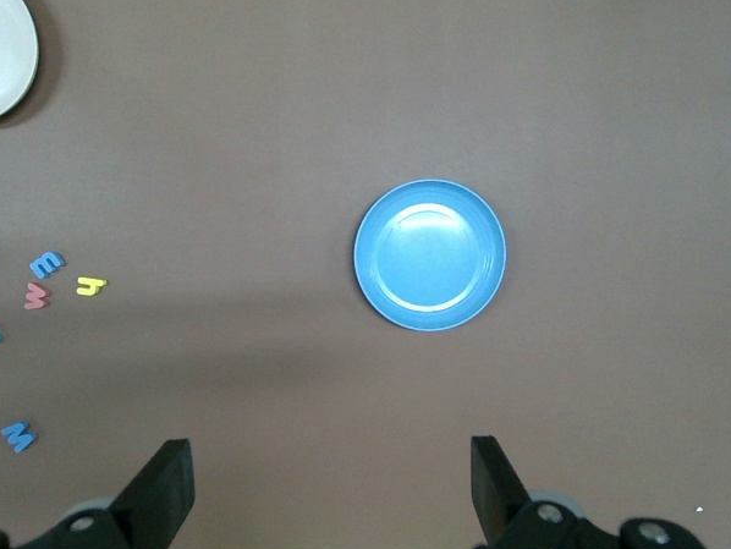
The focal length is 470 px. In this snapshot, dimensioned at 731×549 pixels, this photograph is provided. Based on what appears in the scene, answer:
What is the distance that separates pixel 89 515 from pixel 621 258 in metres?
0.679

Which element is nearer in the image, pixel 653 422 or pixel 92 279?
pixel 92 279

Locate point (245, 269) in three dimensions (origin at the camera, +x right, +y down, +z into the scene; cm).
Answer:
(-16.1, -0.6, 63.0)

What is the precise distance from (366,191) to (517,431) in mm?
395

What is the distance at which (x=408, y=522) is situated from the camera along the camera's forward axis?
2.219ft

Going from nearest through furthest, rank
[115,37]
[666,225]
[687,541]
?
[687,541] → [115,37] → [666,225]

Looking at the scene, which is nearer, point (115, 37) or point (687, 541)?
point (687, 541)

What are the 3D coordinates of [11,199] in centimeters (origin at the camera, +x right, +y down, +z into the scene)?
(-46.4, -9.8, 61.2)

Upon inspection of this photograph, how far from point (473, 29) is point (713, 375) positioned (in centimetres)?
58.1

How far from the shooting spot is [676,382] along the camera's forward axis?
662 mm

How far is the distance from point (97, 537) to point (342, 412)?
0.574m

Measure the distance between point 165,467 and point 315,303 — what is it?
508mm

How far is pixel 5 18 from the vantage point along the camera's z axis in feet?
1.908

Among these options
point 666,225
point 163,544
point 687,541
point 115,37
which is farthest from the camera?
point 666,225

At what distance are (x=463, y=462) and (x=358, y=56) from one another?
570 mm

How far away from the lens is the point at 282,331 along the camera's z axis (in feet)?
2.103

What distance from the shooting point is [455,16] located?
1.976ft

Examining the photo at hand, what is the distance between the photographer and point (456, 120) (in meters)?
0.617

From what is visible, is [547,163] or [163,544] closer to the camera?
[163,544]

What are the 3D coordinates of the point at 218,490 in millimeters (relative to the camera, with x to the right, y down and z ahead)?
(-208, 305, 664)

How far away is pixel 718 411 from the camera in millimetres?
669

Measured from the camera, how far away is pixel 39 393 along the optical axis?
0.641m

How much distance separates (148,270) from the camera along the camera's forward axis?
0.627m
